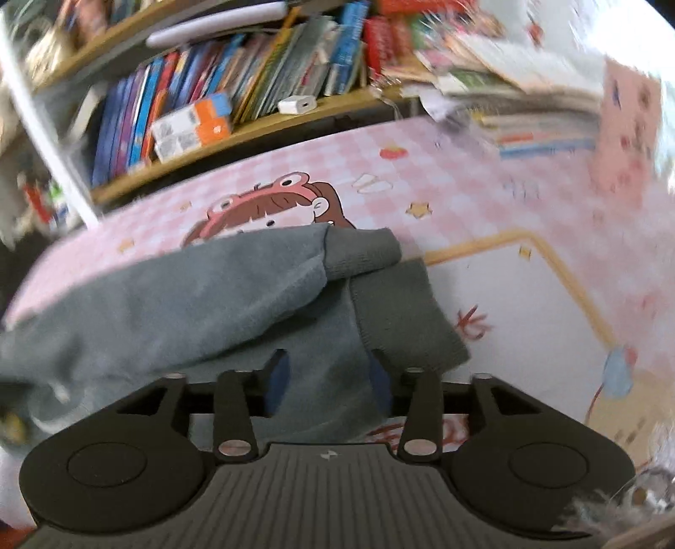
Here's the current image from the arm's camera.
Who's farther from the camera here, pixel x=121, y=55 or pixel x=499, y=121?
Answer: In this photo, of pixel x=121, y=55 and pixel x=499, y=121, the more distant one is pixel x=121, y=55.
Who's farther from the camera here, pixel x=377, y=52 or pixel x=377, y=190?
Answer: In this photo, of pixel x=377, y=52 and pixel x=377, y=190, the more distant one is pixel x=377, y=52.
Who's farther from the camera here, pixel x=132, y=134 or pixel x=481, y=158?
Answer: In this photo, of pixel x=132, y=134 and pixel x=481, y=158, the more distant one is pixel x=132, y=134.
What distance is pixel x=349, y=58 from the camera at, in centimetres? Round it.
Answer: Pixel x=349, y=58 appears at a camera distance of 46 cm.
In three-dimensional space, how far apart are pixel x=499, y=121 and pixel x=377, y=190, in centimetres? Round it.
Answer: The straight-line distance between pixel x=499, y=121 and pixel x=377, y=190 is 19 cm.
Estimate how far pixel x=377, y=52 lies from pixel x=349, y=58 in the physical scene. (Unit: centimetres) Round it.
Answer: A string stretched from pixel x=349, y=58 to pixel x=377, y=52 would measure 5 cm.
